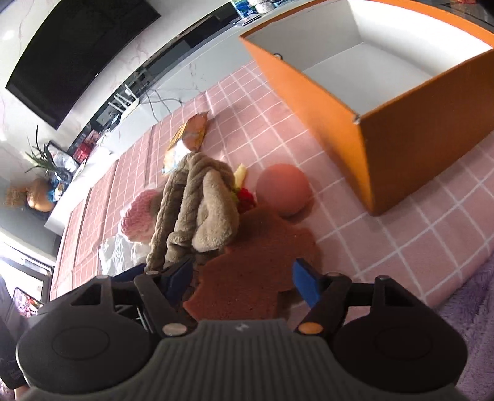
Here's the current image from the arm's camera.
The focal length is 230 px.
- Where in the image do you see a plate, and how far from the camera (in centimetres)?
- This image doesn't seem to have a plate in it.
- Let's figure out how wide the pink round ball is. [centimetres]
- approx. 6.3 centimetres
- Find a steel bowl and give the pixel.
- I can't find the steel bowl in this picture.
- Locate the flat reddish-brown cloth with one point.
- 259,262
